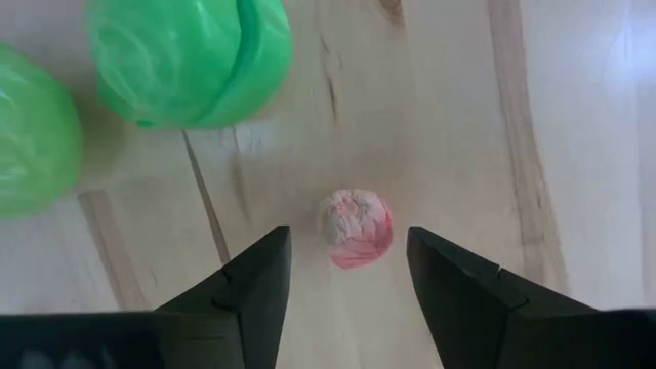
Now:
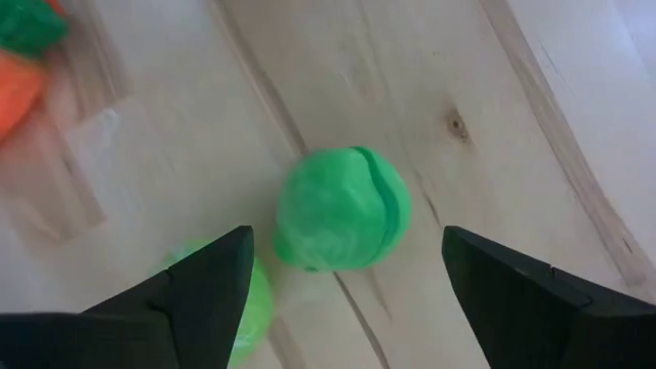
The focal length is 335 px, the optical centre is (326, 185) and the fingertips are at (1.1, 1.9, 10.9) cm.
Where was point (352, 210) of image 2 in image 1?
[190, 25]
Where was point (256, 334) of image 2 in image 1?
[22, 182]
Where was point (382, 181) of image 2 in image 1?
[248, 2]
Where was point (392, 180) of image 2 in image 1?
[264, 5]
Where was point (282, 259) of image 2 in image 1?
[108, 107]
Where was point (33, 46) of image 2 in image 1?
out of view
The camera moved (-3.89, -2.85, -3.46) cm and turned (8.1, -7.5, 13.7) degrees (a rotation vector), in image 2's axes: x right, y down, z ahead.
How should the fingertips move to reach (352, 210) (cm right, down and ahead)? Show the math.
In image 1: (190, 25)
Lens distortion: small
Without the rotation = (190, 25) rotated by (-8.1, 7.5, -13.7) degrees = (218, 113)
Shift in x = 218 − 352 = -134 px
Pixels from centre = 218 − 326 = -108 px
Depth = (focal length × move right − pixels from centre × move ahead) ÷ shift = (335 × (-3.89) − (-108) × (-3.46)) ÷ (-134) = (-1303.15 − 373.68) ÷ (-134) = -1676.83 ÷ (-134) = 12.5 cm
Right of the camera = (x − centre x) × depth ÷ focal length = (352 − 326) × 12.5 ÷ 335 = 1.0 cm
Down from the camera = (y − centre y) × depth ÷ focal length = (210 − 185) × 12.5 ÷ 335 = 0.9 cm
Offset = (right, down, depth) − fingertips = (1.0, 0.9, 12.5) − (1.1, 1.9, 10.9) = (-0.1, -1.0, 1.6) cm
Would closing now pinch that exact spot? no
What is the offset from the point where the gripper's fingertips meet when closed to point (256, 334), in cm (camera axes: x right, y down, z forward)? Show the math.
In image 1: (22, 182)
Lens distortion: small
Without the rotation = (22, 182) rotated by (-8.1, 7.5, -13.7) degrees = (100, 289)
Shift in x = 100 − 256 = -156 px
Pixels from centre = 100 − 326 = -226 px
Depth = (focal length × move right − pixels from centre × move ahead) ÷ shift = (335 × (-3.89) − (-226) × (-3.46)) ÷ (-156) = (-1303.15 − 781.96) ÷ (-156) = -2085.11 ÷ (-156) = 13.4 cm
Right of the camera = (x − centre x) × depth ÷ focal length = (256 − 326) × 13.4 ÷ 335 = -2.8 cm
Down from the camera = (y − centre y) × depth ÷ focal length = (334 − 185) × 13.4 ÷ 335 = 6.0 cm
Offset = (right, down, depth) − fingertips = (-2.8, 6.0, 13.4) − (1.1, 1.9, 10.9) = (-3.9, 4.1, 2.5) cm
Would closing now pinch that exact spot? no
